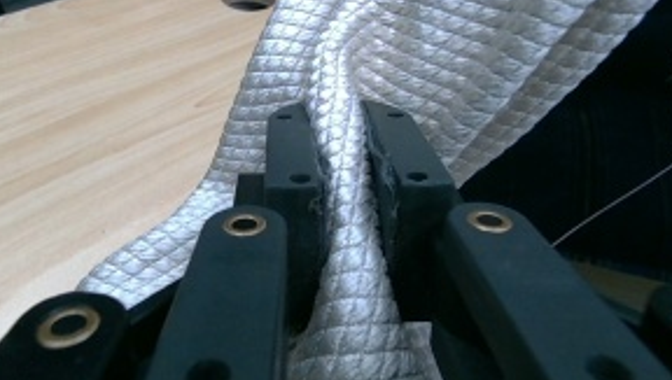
I want to know how far the cloth at (460, 10) is from the camera. (Unit: cm) Format: JSON Answer: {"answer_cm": 12}
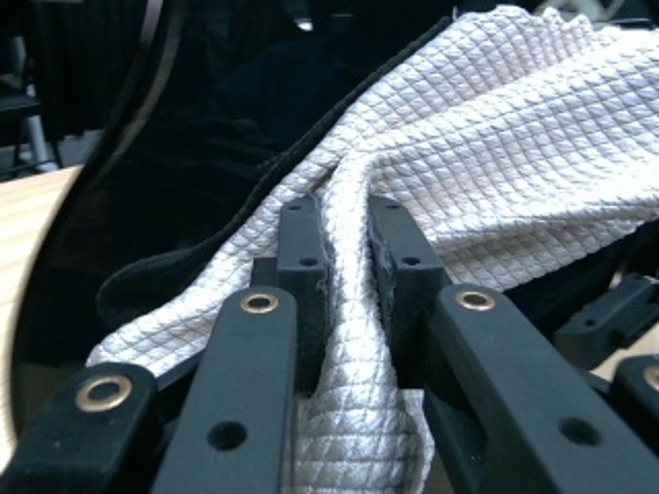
I want to know how far the point at (608, 178) is from the camera. (Unit: cm) Format: JSON Answer: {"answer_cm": 12}
